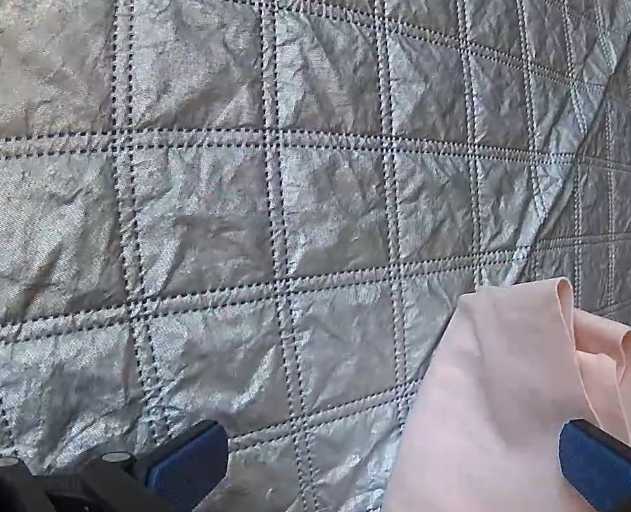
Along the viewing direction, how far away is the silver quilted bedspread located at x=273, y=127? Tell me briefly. Depth: 17.0 centimeters.
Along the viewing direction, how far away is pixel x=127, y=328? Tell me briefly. Depth: 14.6 centimeters.
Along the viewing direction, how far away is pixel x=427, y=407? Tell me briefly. Depth: 19.3 centimeters.
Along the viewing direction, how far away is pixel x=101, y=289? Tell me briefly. Depth: 14.0 centimeters.
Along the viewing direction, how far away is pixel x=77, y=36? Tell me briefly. Depth: 13.0 centimeters.
